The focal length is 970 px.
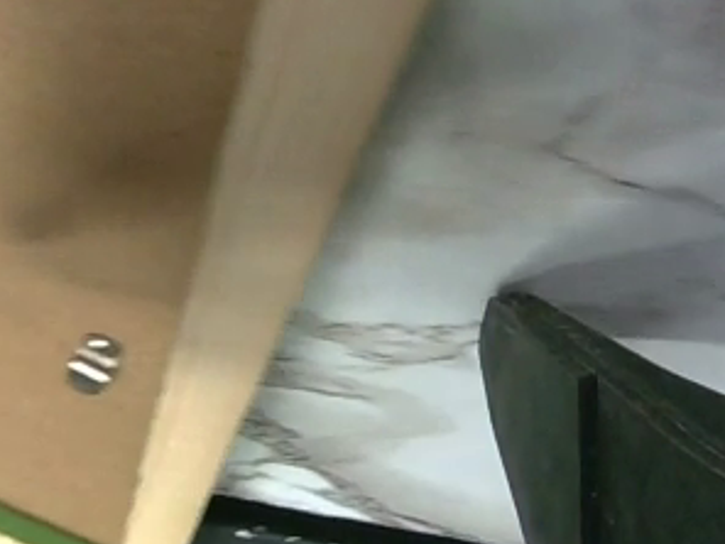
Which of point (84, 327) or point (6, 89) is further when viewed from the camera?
point (84, 327)

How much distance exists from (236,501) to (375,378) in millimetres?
86

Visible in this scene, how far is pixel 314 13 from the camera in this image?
0.357 feet

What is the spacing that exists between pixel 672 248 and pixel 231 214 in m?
0.061

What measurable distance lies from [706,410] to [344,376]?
9.3 cm

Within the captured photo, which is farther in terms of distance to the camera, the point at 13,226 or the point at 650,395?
the point at 13,226

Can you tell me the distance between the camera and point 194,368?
0.574 ft

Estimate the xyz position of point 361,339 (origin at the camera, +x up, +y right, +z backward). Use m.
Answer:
(-0.012, -0.001, -0.173)

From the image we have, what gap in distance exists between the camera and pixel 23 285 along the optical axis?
0.580 ft

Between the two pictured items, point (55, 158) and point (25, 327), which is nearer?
point (55, 158)

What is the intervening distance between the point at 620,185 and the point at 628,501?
0.144 ft

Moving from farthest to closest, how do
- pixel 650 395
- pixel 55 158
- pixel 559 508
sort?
pixel 55 158 > pixel 559 508 > pixel 650 395

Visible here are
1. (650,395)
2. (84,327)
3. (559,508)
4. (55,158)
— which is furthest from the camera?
(84,327)

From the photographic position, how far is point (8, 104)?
5.52 inches

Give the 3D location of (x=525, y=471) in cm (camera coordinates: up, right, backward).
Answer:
(-2.7, 2.2, -13.7)

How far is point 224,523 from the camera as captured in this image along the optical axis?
263 millimetres

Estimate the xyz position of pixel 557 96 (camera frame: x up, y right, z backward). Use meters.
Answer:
(0.022, 0.024, -0.119)

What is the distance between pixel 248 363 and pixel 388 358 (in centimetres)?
2.5

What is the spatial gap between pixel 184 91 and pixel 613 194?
59 millimetres

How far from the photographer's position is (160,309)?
0.169m

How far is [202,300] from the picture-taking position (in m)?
0.159

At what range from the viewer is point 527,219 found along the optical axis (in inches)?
5.43

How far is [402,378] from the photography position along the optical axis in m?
0.180
